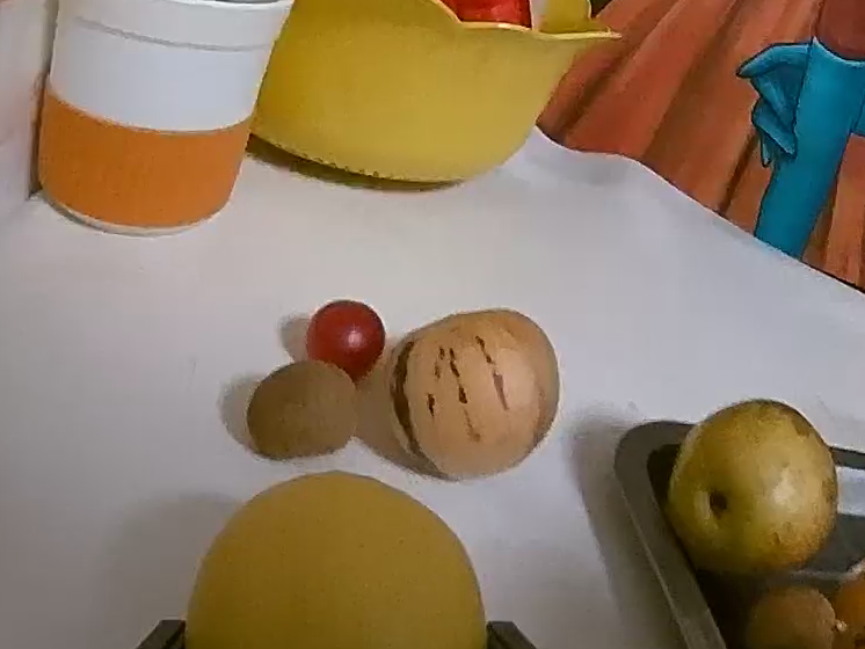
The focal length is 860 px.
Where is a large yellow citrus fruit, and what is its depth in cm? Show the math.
Position in the image: (336, 644)
Edge pixels: (187, 631), (484, 646)
Size in the image = √((484 − 187)² + (646 − 631)²) = 297 px
Actual size ≈ 4.8 cm
Distance from the camera = focal length × actual size ÷ size in the image = 860 × 4.8 ÷ 297 = 13.9 cm
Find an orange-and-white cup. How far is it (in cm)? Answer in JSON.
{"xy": [168, 22], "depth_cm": 24.7}
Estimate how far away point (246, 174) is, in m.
0.366
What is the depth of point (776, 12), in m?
0.632
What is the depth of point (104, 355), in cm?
24.5
